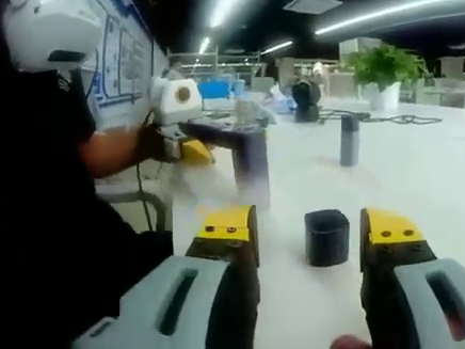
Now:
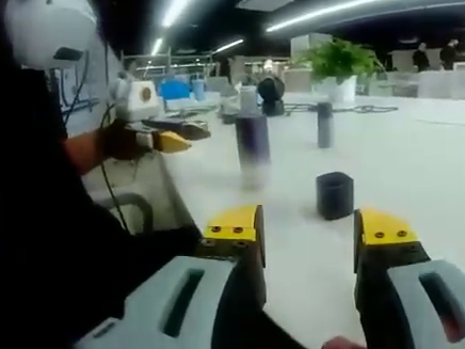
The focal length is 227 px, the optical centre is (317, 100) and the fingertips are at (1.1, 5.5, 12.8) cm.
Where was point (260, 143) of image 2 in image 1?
[255, 158]
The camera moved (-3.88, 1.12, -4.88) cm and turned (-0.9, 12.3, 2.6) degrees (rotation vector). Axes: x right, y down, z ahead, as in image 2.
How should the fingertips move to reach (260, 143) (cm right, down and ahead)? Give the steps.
Same point in image 1: (255, 158)
Lens distortion: small
Without the rotation = (255, 158) rotated by (0.9, -12.3, -2.6) degrees = (202, 163)
Shift in x = 202 - 260 = -58 px
Pixels from centre = 202 - 317 = -115 px
Depth = (focal length · move right - pixels from centre · move ahead) / shift = (227 · (-3.88) - (-115) · (-4.88)) / (-58) = (-880.76 - 561.2) / (-58) = -1441.96 / (-58) = 24.9 cm
Right of the camera ≈ -6.4 cm
Down from the camera ≈ 4.9 cm
Offset = (right, down, depth) - fingertips = (-6.4, 4.9, 24.9) - (1.1, 5.5, 12.8) = (-7.5, -0.6, 12.1) cm
Between the fingers? no
